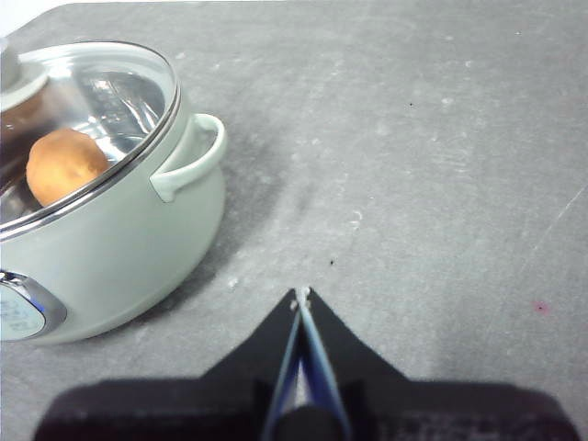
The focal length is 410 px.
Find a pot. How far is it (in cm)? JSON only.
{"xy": [90, 259], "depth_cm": 26.7}
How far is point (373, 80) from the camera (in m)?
0.53
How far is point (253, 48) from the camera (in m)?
0.63
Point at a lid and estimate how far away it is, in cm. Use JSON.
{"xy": [111, 91], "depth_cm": 38.7}
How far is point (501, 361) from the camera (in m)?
0.28
